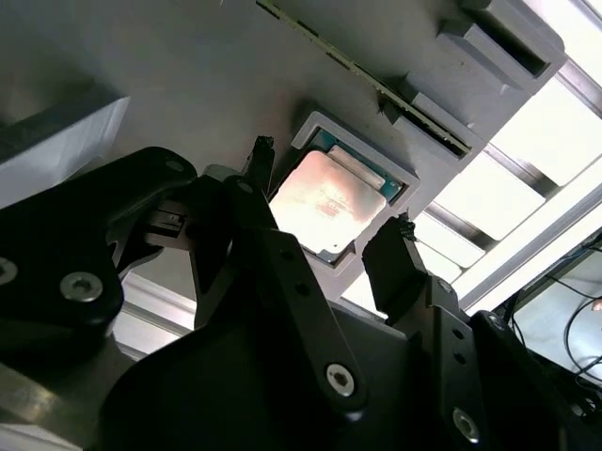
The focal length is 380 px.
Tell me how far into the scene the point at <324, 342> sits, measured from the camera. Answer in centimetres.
6.9 centimetres.
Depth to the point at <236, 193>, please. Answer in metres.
About 0.108 metres.
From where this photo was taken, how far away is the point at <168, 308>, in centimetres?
Depth: 23.6 centimetres.
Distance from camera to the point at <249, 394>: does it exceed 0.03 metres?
yes
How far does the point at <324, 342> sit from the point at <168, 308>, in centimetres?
I'd say 19.1 centimetres.
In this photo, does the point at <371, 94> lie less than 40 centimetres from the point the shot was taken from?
yes
